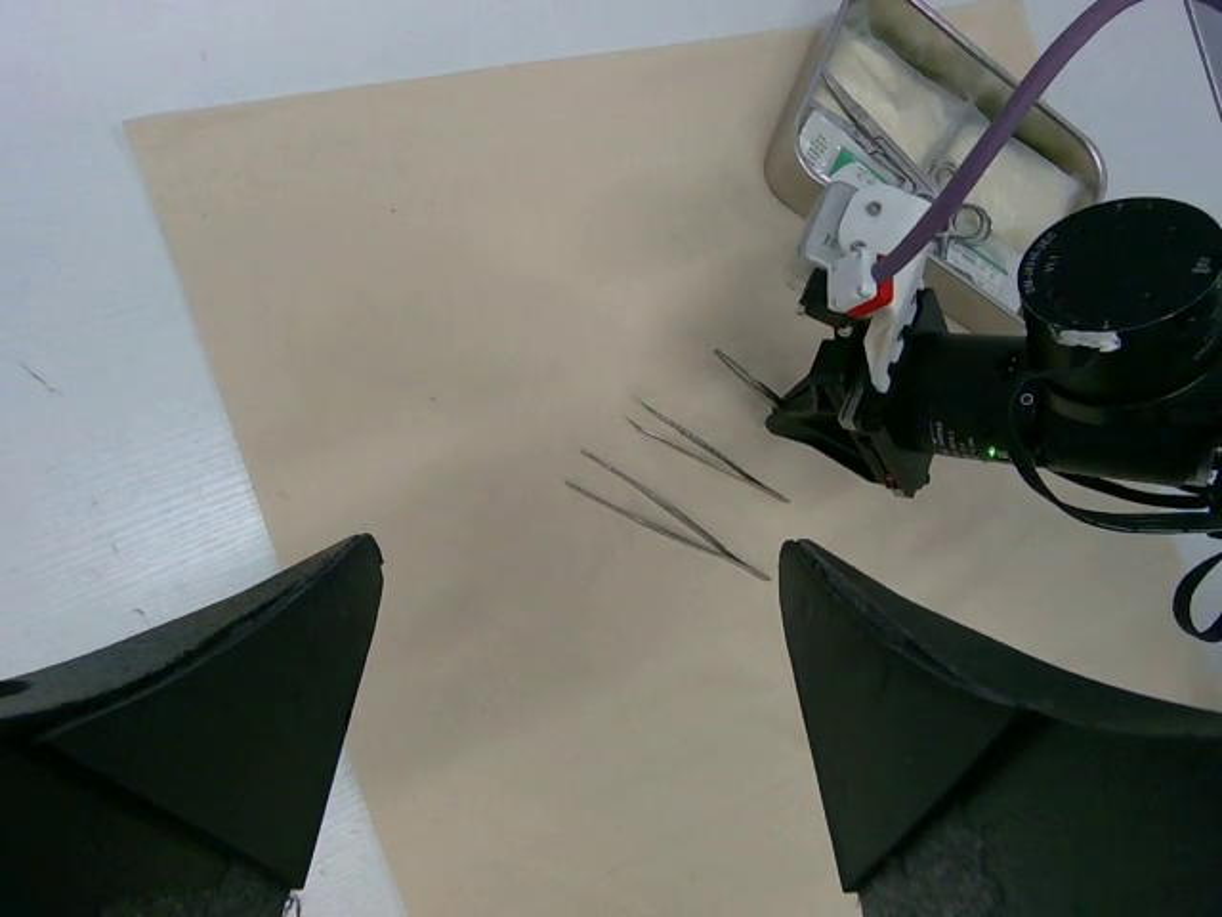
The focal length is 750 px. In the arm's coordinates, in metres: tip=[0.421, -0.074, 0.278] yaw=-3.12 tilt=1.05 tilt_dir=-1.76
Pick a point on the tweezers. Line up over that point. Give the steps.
Tweezers: pixel (707, 545)
Where the gripper would land: (431, 554)
Error right in the picture ≈ 0.160 m
Error up in the picture ≈ 0.008 m
Picture right, in the arm's axes = (cos(yaw), sin(yaw)) = (cos(-3.12), sin(-3.12)) = (-1.000, -0.022)
Picture up, in the arm's axes = (-sin(yaw), cos(yaw)) = (0.022, -1.000)
Move = error right × picture right + error up × picture up = 0.160 × (-1.000, -0.022) + 0.008 × (0.022, -1.000) = (-0.160, -0.012) m
Target = tip + move = (0.421, -0.074) + (-0.160, -0.012) = (0.261, -0.086) m
Length of the move = √((-0.160)² + (-0.012)²) = 0.160 m
Lined up before moving (within 0.02 m)? 0.160 ≥ 0.02, so no
